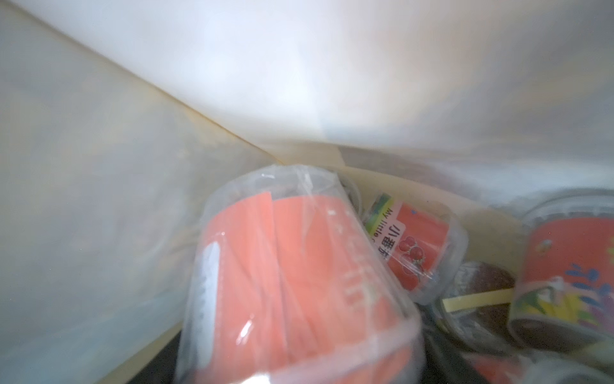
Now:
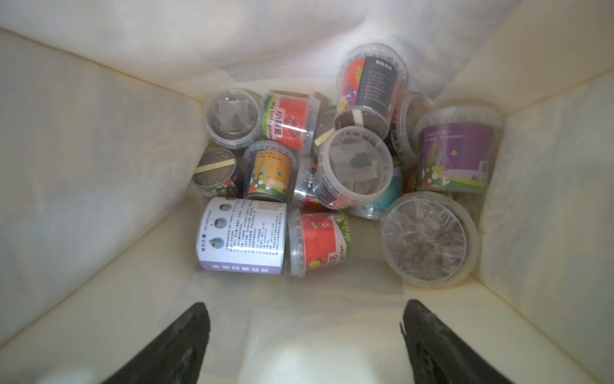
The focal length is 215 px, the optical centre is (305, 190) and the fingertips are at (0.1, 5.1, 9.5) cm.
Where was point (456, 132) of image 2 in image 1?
out of view
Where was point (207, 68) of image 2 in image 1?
[322, 143]
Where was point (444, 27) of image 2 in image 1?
out of view
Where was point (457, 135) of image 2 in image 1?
out of view
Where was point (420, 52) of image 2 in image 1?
out of view
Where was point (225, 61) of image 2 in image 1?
[355, 143]
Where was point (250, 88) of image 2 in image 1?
[359, 177]
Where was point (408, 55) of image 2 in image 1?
out of view
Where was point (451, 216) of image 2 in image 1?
out of view
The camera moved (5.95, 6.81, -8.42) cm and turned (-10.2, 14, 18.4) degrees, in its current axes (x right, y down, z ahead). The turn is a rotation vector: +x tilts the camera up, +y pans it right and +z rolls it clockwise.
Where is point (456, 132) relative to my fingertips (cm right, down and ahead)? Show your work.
Same point in image 1: out of view, so can't triangulate
Depth ≈ 18.8 cm
Right of the camera ≈ 13.2 cm
Down from the camera ≈ -4.7 cm
Offset = (right, down, depth) - fingertips = (13.2, -4.7, 18.8) - (0.1, 5.1, 9.5) = (13.1, -9.8, 9.3) cm
Would closing now pinch that exact spot? no
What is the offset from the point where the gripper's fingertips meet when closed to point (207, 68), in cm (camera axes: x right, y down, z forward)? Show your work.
Same point in image 1: (322, 143)
Lens distortion: small, but non-square pixels can throw off triangulation
Depth ≈ 21.0 cm
Right of the camera ≈ -9.6 cm
Down from the camera ≈ -11.1 cm
Offset = (right, down, depth) - fingertips = (-9.6, -11.1, 21.0) - (0.1, 5.1, 9.5) = (-9.7, -16.2, 11.5) cm
Would closing now pinch that exact spot? no
